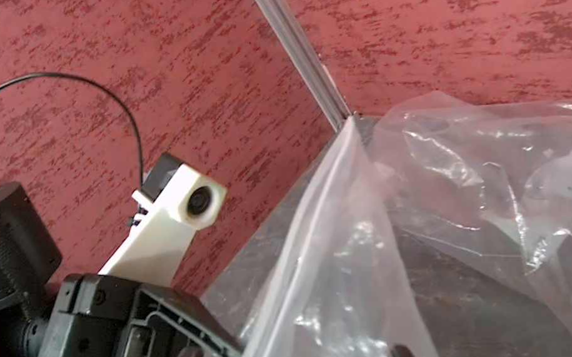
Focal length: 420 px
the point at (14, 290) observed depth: 0.265 m
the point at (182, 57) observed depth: 0.684 m
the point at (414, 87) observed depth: 0.664 m
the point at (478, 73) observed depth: 0.554 m
